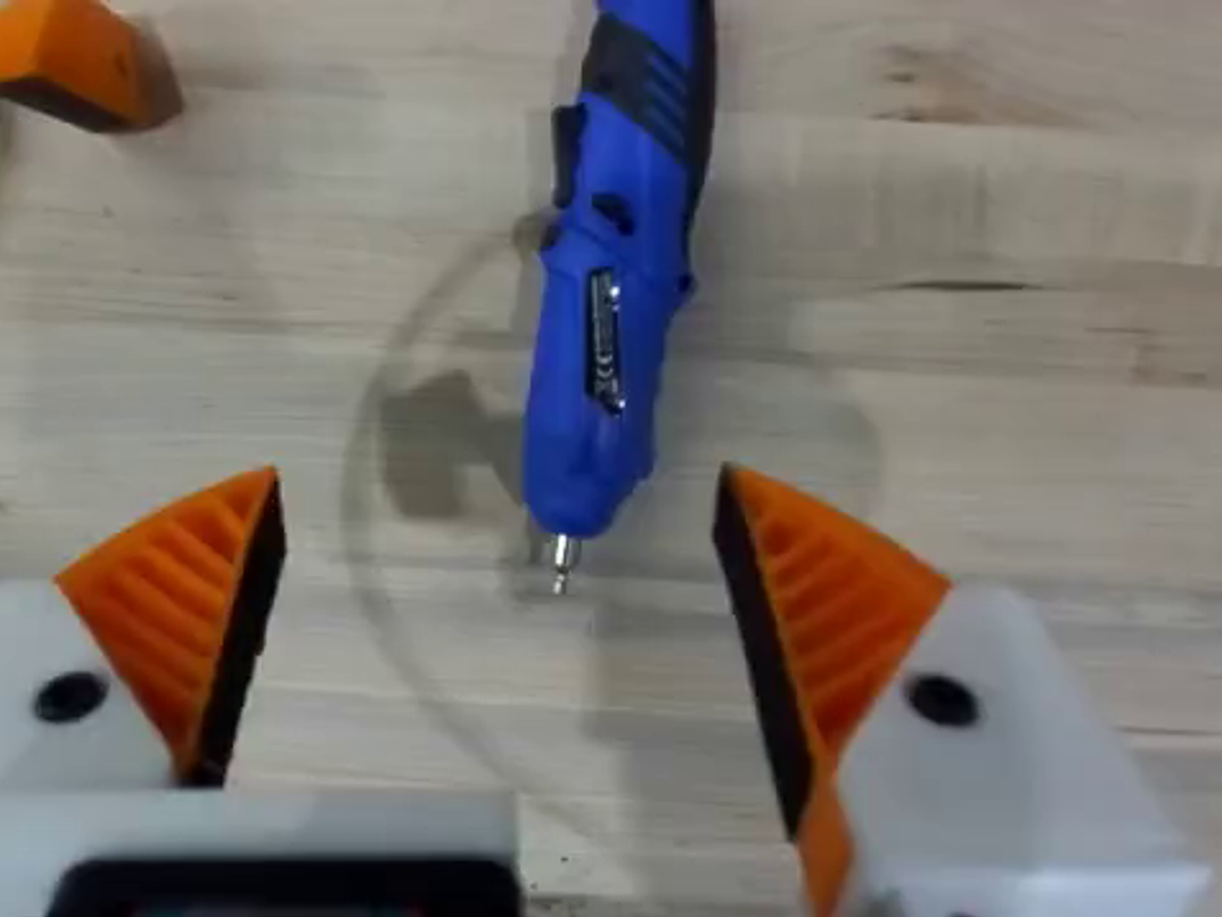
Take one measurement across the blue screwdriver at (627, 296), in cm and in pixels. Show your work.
True span: about 4.9 cm
Edge pixels: (548, 288), (685, 302)
Span in pixels = sqrt((685 - 548)^2 + (302 - 288)^2) = 138 px
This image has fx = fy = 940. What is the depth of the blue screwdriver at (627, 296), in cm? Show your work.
Distance = focal length * true span / span in pixels = 940 * 4.9 / 138 = 33.4 cm
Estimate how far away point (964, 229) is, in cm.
34.8
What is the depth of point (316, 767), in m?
0.392
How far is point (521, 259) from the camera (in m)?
0.356
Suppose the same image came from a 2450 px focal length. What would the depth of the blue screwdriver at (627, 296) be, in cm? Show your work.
Distance = focal length * true span / span in pixels = 2450 * 4.9 / 138 = 87.0 cm
